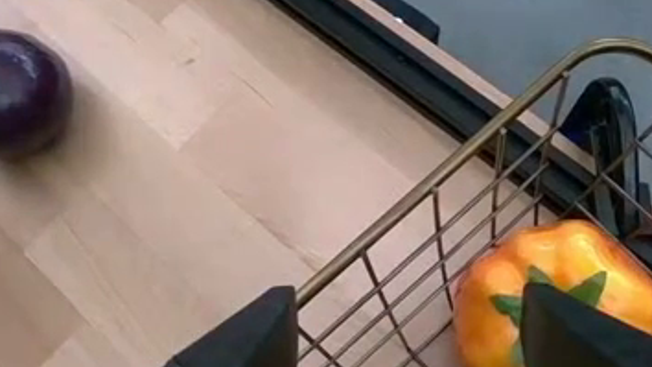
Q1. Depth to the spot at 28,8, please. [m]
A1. 0.376

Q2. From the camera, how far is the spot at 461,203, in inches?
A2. 12.0

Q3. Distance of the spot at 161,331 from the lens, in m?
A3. 0.299

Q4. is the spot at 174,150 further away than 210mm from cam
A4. yep

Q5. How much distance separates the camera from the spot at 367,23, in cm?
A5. 32.5

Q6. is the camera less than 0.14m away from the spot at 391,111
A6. nope

